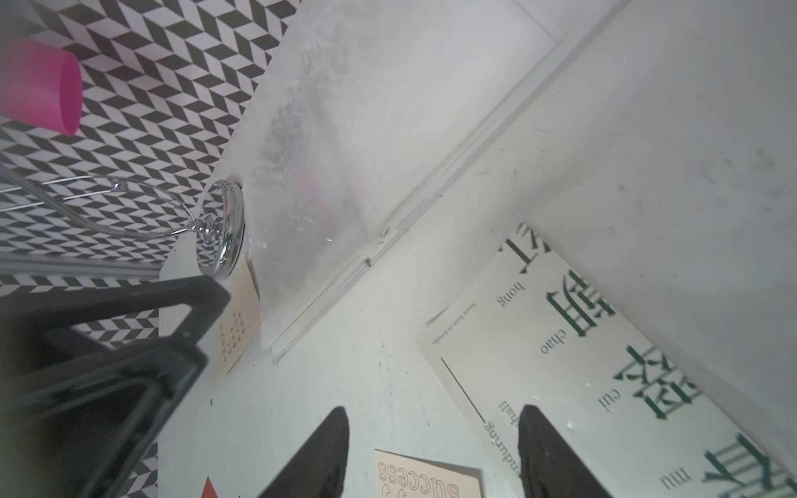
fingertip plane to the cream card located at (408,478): 0.04m
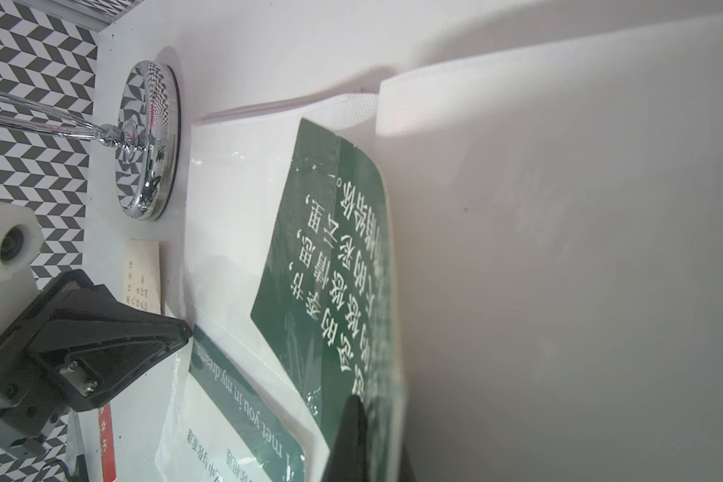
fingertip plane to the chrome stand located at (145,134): 0.25m
